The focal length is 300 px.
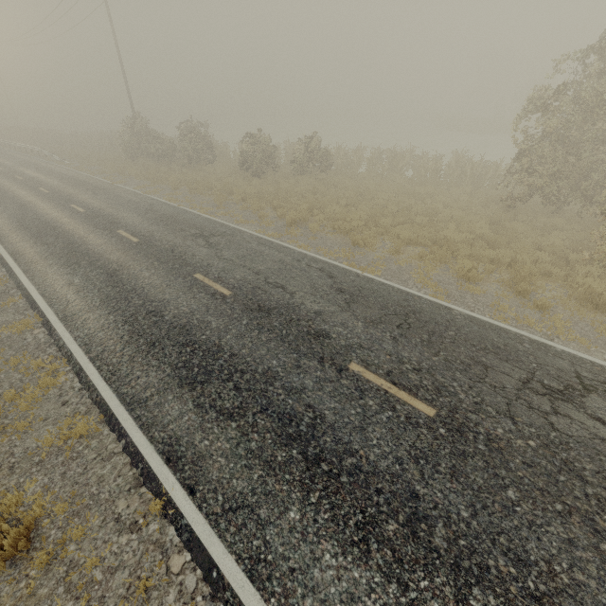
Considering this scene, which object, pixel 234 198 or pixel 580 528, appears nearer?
pixel 580 528

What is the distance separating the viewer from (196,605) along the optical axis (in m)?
3.53

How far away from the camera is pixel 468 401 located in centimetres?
546

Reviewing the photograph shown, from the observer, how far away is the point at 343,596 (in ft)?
11.3

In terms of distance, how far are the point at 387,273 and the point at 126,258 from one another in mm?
8942

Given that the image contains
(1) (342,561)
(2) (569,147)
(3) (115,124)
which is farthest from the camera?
(3) (115,124)

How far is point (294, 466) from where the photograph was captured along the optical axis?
15.1 feet

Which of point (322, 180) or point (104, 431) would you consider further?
point (322, 180)

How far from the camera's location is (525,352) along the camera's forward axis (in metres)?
6.54

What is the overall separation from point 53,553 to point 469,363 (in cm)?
735

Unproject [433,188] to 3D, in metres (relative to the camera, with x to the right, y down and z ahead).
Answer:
(7.30, -6.40, 16.98)

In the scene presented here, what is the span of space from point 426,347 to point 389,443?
256 centimetres

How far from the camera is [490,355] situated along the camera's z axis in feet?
21.1

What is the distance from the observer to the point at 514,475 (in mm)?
4387

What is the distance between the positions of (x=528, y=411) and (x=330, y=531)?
13.0 feet

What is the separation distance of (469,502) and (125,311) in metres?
8.37

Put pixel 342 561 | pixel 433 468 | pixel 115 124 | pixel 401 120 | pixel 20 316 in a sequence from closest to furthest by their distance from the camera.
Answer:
pixel 342 561, pixel 433 468, pixel 20 316, pixel 401 120, pixel 115 124

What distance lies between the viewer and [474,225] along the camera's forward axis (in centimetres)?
1208

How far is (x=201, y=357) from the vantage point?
21.5 feet

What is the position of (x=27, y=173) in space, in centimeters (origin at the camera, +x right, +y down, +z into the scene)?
(-2074, -974, 2284)

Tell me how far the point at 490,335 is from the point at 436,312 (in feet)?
4.24

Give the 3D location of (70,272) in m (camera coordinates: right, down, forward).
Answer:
(-7.60, -1.01, 9.91)

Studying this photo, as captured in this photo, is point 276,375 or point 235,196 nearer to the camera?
point 276,375
